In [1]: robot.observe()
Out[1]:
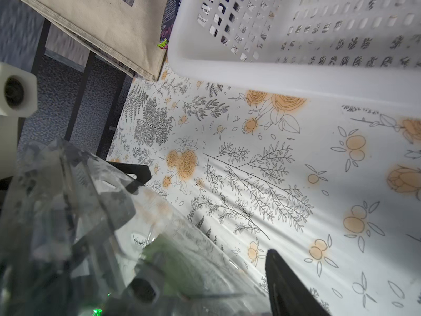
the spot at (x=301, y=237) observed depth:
16 centimetres
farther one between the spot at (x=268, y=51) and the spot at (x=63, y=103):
the spot at (x=63, y=103)
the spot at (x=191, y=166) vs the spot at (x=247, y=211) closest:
the spot at (x=247, y=211)
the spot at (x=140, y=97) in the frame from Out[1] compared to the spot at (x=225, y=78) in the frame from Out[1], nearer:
the spot at (x=225, y=78) in the frame from Out[1]
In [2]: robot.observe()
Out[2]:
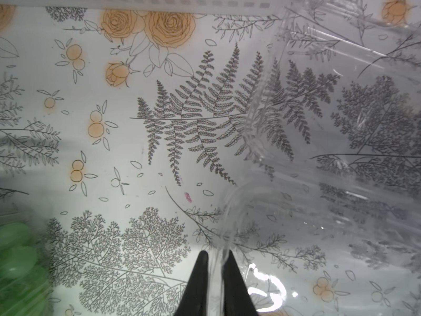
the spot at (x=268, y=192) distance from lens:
13 centimetres
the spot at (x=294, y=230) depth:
13 centimetres
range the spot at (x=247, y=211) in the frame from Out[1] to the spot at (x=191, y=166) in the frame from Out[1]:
11 centimetres
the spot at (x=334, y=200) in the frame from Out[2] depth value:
13 centimetres
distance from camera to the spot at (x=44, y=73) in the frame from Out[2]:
14 centimetres
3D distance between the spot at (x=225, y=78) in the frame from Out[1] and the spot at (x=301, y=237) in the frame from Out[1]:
14 centimetres
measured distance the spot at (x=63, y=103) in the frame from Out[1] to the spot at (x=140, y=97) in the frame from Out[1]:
22 centimetres
